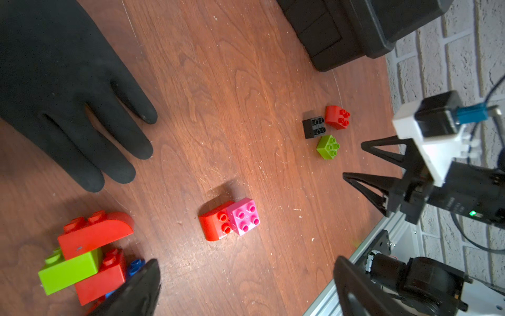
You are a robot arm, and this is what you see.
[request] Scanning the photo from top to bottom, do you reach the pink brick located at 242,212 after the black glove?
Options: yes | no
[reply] yes
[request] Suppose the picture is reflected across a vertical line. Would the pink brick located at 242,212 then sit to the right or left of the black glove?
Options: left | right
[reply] left
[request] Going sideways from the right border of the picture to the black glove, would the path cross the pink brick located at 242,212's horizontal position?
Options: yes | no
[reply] yes
